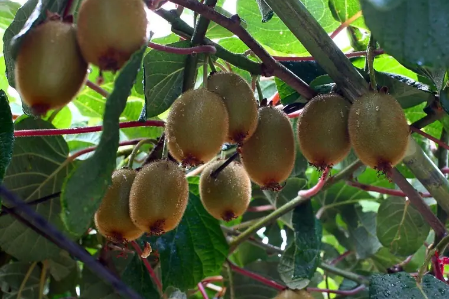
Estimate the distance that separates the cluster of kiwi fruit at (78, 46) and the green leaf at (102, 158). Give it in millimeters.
About 78 mm apart.

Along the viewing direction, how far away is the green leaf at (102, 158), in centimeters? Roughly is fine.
It's 56 cm away.

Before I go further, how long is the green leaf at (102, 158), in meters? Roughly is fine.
About 0.14 m.

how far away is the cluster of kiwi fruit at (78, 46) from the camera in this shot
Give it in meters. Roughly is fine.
I'd say 0.57 m.

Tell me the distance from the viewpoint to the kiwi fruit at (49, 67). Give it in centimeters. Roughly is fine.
The kiwi fruit at (49, 67) sits about 55 cm away.

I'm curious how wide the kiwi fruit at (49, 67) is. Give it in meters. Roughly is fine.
I'd put it at 0.05 m.

